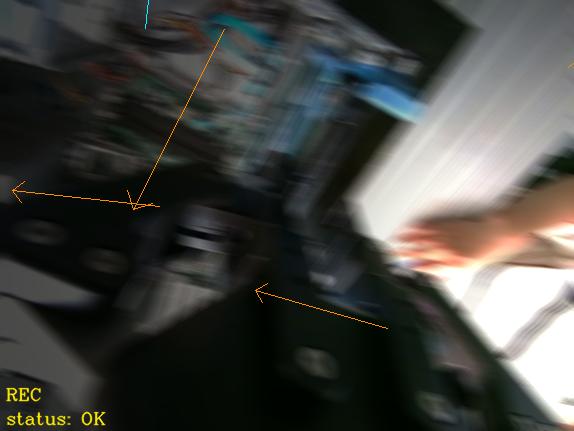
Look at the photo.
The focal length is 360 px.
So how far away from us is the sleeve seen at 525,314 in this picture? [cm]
57.8 cm
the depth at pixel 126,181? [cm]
9.0 cm
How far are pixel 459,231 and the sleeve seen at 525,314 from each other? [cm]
22.7 cm
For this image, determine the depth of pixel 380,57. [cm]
25.3 cm
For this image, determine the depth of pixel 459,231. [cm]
48.9 cm
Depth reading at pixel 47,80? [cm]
40.1 cm
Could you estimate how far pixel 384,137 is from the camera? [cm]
13.0 cm
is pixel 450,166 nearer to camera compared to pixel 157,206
no
